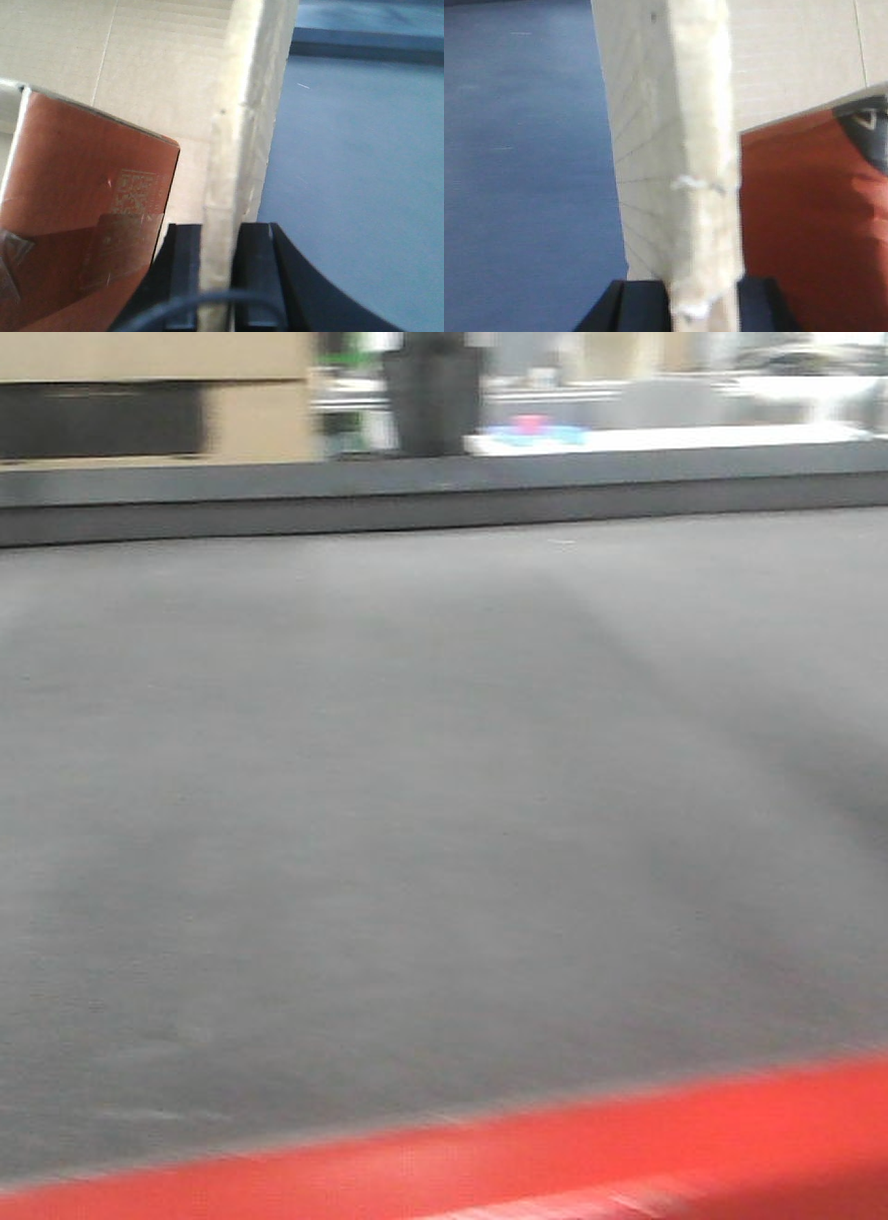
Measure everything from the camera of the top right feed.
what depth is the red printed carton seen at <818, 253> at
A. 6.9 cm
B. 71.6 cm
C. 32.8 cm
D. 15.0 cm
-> D. 15.0 cm
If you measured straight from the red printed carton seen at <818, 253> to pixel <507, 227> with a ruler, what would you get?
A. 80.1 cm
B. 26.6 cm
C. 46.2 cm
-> C. 46.2 cm
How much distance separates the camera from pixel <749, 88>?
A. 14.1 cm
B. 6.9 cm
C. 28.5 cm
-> C. 28.5 cm
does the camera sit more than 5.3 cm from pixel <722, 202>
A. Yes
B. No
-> A. Yes
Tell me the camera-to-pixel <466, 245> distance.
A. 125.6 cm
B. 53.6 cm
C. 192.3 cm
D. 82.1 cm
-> B. 53.6 cm
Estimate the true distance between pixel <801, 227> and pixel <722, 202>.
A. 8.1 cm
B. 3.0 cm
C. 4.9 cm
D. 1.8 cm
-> A. 8.1 cm
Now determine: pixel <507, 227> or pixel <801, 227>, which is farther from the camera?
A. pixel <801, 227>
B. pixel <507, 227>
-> B. pixel <507, 227>
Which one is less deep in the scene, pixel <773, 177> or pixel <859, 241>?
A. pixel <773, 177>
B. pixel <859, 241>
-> B. pixel <859, 241>
